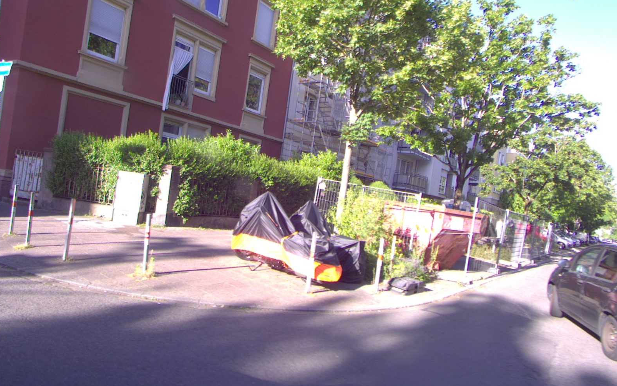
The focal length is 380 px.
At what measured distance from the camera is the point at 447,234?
10173 mm

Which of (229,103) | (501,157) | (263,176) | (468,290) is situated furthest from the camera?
(501,157)

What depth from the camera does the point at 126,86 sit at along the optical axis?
526 inches

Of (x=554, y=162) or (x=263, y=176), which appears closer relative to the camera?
(x=263, y=176)

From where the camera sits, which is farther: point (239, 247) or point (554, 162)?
point (554, 162)

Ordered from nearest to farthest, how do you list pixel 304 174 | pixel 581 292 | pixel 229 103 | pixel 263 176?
pixel 581 292 → pixel 263 176 → pixel 304 174 → pixel 229 103

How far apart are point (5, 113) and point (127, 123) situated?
3531mm

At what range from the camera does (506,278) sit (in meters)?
12.3

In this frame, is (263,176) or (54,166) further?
(263,176)

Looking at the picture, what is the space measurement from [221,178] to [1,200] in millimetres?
6336

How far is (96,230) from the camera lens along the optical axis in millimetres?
8788

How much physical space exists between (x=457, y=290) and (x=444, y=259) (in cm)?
203

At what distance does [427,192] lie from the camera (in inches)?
1316

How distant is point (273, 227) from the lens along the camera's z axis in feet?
22.9

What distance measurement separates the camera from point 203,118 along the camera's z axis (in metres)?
16.0

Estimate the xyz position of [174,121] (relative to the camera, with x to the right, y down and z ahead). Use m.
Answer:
(-5.35, -2.73, 15.06)

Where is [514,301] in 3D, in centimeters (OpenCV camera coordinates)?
(450, 230, 868)

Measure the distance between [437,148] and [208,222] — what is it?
40.1 ft

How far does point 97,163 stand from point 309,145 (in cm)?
1308

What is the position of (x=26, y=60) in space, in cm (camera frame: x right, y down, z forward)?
(-834, -376, 1096)

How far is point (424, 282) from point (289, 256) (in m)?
3.81

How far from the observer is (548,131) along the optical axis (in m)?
31.0

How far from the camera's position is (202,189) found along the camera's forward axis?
11235mm
